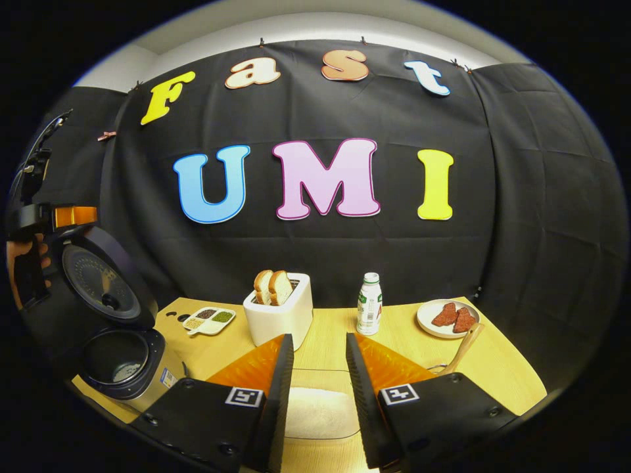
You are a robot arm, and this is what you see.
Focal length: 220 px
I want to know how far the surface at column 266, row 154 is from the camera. 27.6 inches.
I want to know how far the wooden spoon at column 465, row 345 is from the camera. 9.3 inches.
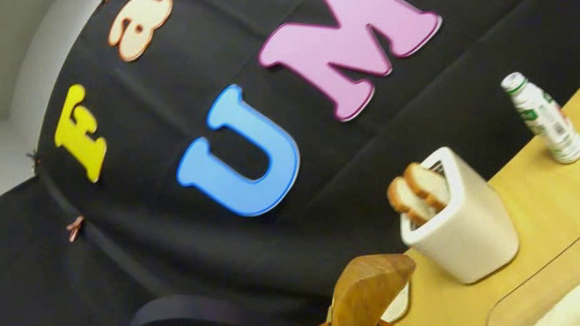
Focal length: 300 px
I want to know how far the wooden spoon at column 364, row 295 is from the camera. 4.0 inches.
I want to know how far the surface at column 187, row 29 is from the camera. 28.7 inches.
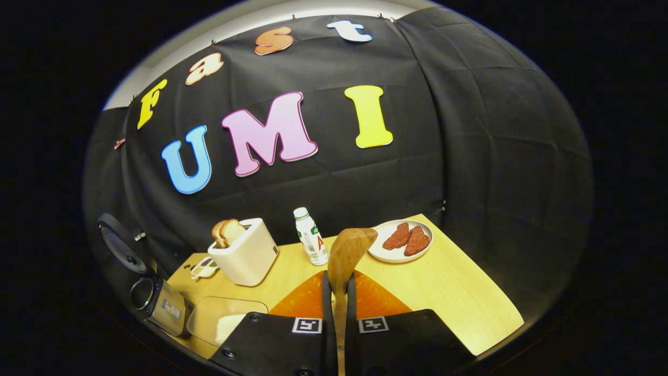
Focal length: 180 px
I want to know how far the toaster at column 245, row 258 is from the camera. 16.0 inches.
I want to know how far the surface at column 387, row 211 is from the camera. 30.7 inches.
